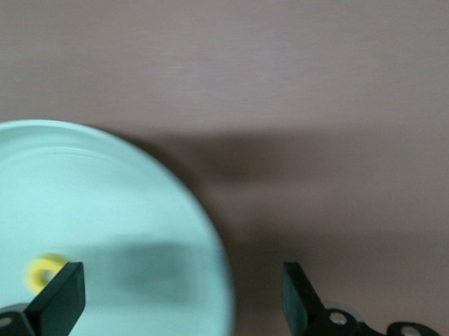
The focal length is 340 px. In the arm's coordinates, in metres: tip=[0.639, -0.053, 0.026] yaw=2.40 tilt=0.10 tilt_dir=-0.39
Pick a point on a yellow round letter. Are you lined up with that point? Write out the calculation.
Yellow round letter: at (45, 268)
Spot straight below the gripper: (190, 249)
Error right in the picture ≈ -0.088 m
Error up in the picture ≈ -0.015 m
Picture right, in the arm's axes = (cos(yaw), sin(yaw)) = (cos(2.40), sin(2.40)) = (-0.737, 0.675)
Picture up, in the arm's axes = (-sin(yaw), cos(yaw)) = (-0.675, -0.737)
Move = error right × picture right + error up × picture up = -0.088 × (-0.737, 0.675) + (-0.015) × (-0.675, -0.737) = (0.075, -0.048) m
Goal = tip + move = (0.639, -0.053) + (0.075, -0.048) = (0.714, -0.101) m
Length of the move = √(0.075² + (-0.048)²) = 0.089 m
Lined up (within 0.02 m)? 0.089 ≥ 0.02, so no
